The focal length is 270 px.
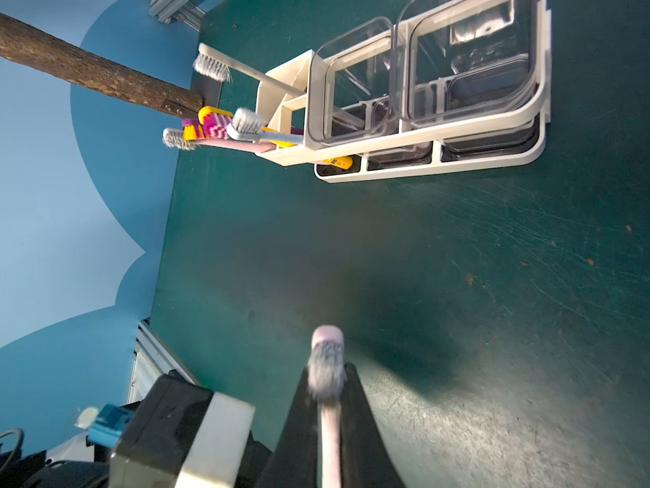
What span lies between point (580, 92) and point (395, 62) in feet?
0.484

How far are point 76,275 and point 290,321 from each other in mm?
514

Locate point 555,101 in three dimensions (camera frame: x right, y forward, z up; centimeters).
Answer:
(18.4, 21.3, 10.6)

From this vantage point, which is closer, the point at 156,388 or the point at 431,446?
the point at 156,388

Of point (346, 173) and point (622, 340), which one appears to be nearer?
point (622, 340)

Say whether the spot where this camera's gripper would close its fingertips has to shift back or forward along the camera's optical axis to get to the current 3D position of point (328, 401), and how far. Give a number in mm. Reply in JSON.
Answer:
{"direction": "back", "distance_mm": 18}

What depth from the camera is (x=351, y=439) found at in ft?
0.221

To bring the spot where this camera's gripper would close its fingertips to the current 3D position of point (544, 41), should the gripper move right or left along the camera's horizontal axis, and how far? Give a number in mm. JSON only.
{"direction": "right", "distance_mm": 117}

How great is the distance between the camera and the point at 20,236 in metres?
0.504

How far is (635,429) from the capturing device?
0.596 feet

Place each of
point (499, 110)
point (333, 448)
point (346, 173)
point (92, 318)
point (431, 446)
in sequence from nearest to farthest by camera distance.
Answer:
1. point (333, 448)
2. point (499, 110)
3. point (431, 446)
4. point (346, 173)
5. point (92, 318)

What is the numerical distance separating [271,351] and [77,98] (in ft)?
1.994

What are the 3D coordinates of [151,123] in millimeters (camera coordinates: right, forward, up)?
(-402, 616, 260)

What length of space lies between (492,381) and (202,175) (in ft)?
1.843

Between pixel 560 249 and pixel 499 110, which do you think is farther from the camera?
pixel 560 249

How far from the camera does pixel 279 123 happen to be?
0.804 ft

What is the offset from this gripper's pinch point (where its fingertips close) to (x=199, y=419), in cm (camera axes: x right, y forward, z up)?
(-5.0, 1.4, -1.9)

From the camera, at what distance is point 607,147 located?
0.194m

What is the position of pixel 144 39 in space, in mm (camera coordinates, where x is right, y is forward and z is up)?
(-410, 589, 431)

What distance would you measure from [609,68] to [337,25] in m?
0.298

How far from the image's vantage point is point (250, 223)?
17.40 inches

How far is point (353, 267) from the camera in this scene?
31.8 centimetres

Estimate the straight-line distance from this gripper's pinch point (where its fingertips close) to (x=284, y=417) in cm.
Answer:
32.1

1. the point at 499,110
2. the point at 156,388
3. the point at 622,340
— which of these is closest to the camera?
the point at 156,388

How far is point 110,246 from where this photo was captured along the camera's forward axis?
601mm

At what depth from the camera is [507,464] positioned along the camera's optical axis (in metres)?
0.222

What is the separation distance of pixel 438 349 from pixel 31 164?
0.740 meters
